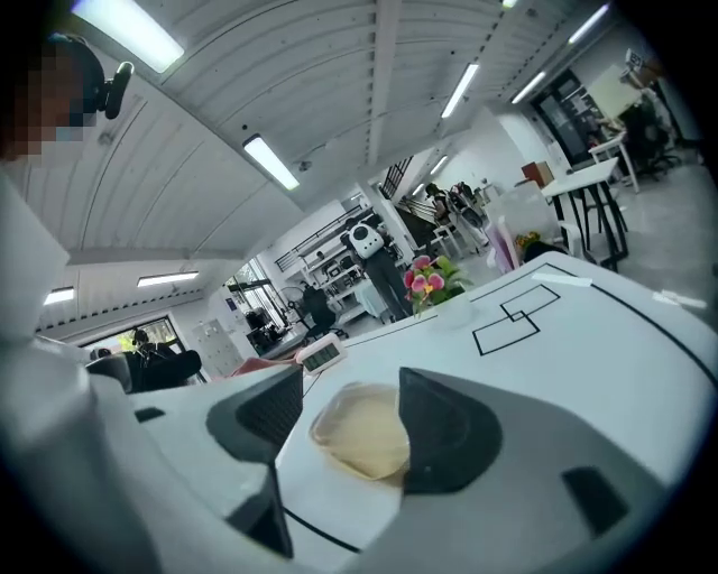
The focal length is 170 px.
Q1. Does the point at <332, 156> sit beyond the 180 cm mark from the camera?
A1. yes

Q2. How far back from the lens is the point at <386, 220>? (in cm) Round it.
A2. I'd say 336 cm.

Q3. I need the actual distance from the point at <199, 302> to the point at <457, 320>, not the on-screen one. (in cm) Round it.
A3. ~528 cm

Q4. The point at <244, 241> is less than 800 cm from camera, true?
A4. yes

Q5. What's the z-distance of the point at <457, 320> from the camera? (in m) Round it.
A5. About 0.28 m from the camera.

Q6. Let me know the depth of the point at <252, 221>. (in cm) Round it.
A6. It's 288 cm away.

